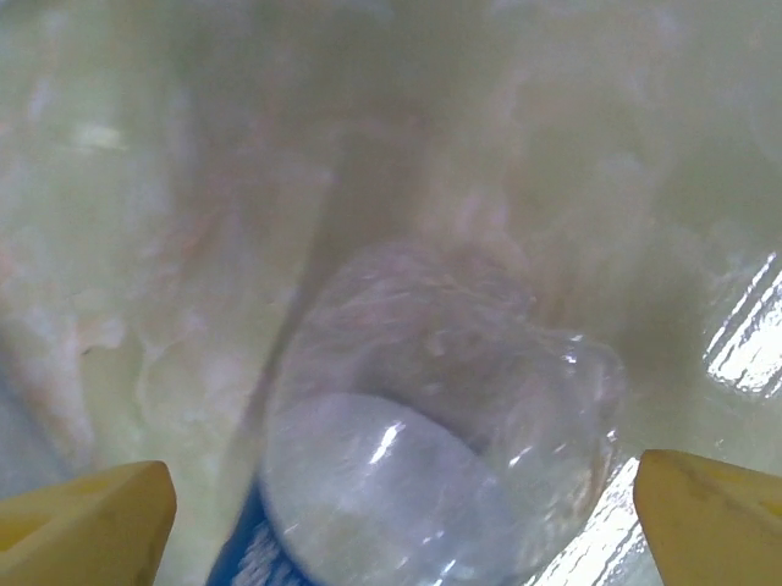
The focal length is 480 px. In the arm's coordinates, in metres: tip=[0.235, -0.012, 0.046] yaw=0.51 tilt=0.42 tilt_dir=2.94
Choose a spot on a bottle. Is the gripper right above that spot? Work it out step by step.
Bottle: pixel (438, 434)
Spot straight below the gripper: (445, 409)
Gap right in the picture ≈ -0.002 m
Gap up in the picture ≈ -0.007 m
Picture right, in the arm's axes = (cos(yaw), sin(yaw)) = (cos(0.51), sin(0.51)) = (0.873, 0.488)
Picture up, in the arm's axes = (-sin(yaw), cos(yaw)) = (-0.488, 0.873)
Move = gap right * picture right + gap up * picture up = -0.002 * (0.873, 0.488) + (-0.007) * (-0.488, 0.873) = (0.002, -0.007) m
Target = tip + move = (0.235, -0.012) + (0.002, -0.007) = (0.237, -0.019) m
Length of the move = sqrt(0.002^2 + (-0.007)^2) = 0.007 m
Lined up (within 0.02 m)? 0.007 < 0.02, so yes
